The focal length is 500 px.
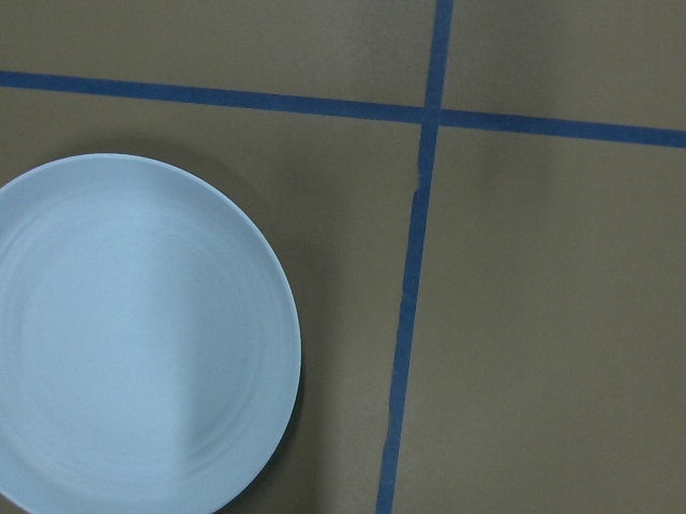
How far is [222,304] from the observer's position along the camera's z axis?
31.1cm

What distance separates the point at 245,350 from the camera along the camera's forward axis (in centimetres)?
31.0

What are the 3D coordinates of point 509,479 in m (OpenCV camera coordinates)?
(0.103, 0.140, 0.309)

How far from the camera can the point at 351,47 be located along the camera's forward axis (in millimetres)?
301

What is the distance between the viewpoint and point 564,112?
0.969 feet

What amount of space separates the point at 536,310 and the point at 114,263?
26.5 centimetres

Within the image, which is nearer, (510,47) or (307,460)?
(510,47)

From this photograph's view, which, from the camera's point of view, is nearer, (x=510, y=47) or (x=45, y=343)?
(x=510, y=47)

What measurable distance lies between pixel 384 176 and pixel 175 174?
124mm

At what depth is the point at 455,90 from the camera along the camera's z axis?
29.9cm

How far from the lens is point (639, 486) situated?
0.998 ft

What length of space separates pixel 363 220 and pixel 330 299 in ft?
0.18

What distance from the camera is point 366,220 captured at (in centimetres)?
30.6

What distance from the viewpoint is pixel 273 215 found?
31.0cm

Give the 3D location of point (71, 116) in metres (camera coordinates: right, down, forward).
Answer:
(-0.174, -0.089, 0.315)

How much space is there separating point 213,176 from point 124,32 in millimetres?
105

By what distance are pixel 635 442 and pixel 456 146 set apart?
212 mm

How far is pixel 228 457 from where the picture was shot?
307 mm

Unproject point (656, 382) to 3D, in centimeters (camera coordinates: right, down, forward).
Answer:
(19.0, 7.8, 30.0)

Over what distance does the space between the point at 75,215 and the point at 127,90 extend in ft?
0.28
